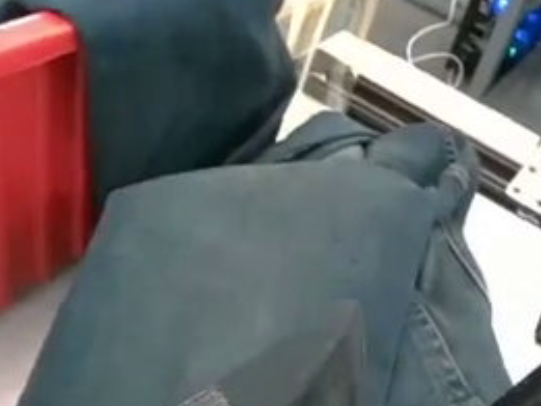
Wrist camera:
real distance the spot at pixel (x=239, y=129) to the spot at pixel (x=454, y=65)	198.4 centimetres.
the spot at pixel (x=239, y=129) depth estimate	52.2 centimetres.
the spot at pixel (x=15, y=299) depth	46.1 centimetres.
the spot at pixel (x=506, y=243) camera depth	67.1 centimetres.
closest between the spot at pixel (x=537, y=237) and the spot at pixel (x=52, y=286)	The spot at pixel (x=52, y=286).
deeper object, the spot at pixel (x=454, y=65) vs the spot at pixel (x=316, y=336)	The spot at pixel (x=454, y=65).
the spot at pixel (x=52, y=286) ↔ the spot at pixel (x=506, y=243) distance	42.7 centimetres.
